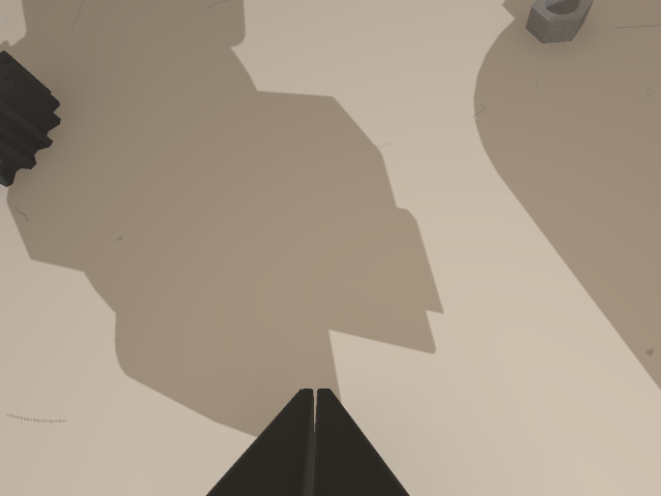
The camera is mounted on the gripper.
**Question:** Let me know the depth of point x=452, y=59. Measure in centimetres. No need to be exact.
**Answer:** It's about 11 cm away.

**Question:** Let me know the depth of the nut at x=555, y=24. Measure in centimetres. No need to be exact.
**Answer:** It's about 10 cm away.

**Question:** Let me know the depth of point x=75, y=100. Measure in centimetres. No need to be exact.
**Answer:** It's about 14 cm away.

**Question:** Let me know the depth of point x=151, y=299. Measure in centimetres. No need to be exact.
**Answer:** It's about 10 cm away.

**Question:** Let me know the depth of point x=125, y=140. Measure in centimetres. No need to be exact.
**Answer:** It's about 12 cm away.

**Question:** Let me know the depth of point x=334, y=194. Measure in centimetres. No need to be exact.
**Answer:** It's about 10 cm away.

